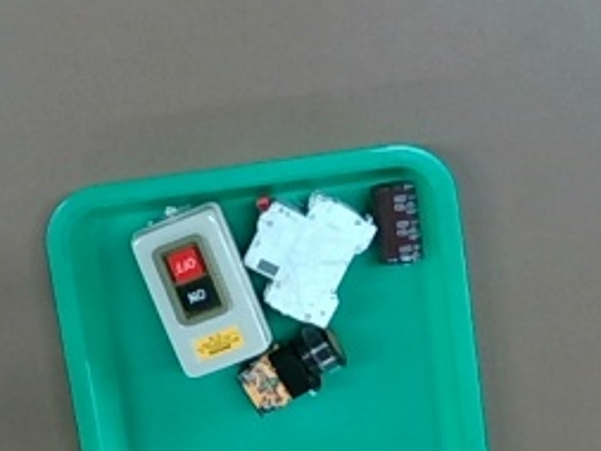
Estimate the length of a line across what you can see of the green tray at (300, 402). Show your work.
Physical size ~ 26.3 cm
Edges: (78, 431), (478, 380)
Size in pixels = sqrt((478 - 78)**2 + (431 - 380)**2) = 403 px
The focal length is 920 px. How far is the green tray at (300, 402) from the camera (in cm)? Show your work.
Depth = focal length * physical size / size in pixels = 920 * 26.3 / 403 = 60.0 cm
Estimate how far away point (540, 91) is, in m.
0.596
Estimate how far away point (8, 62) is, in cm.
60.1
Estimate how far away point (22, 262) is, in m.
0.619
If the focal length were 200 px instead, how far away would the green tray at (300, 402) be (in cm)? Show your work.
Depth = focal length * physical size / size in pixels = 200 * 26.3 / 403 = 13.1 cm
